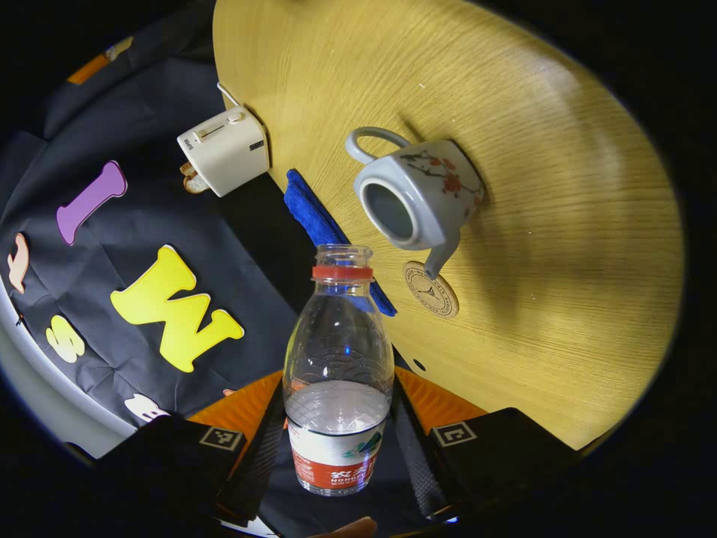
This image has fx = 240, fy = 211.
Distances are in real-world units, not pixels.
direct distance point <201, 165>–point <257, 242> = 27 centimeters.
farther from lens, point <249, 213> or point <201, 165> = Point <249, 213>.
point <185, 227> z-depth = 48 centimeters.
